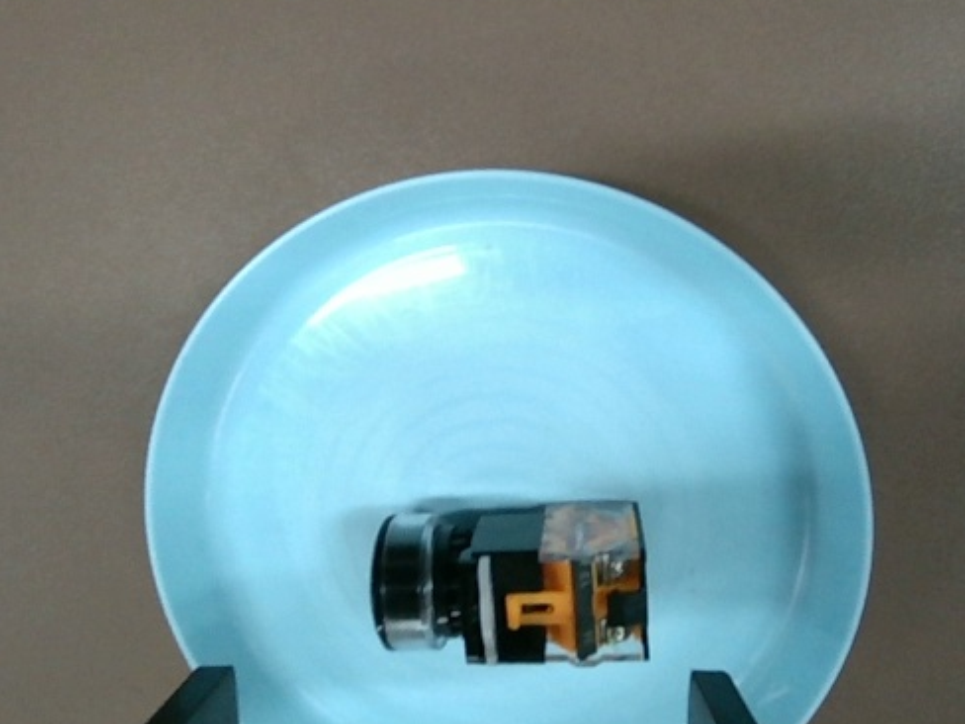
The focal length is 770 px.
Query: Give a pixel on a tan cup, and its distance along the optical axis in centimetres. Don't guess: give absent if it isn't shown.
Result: absent
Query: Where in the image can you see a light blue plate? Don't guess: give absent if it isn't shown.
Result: x=505, y=335
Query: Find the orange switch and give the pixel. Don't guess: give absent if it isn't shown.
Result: x=515, y=580
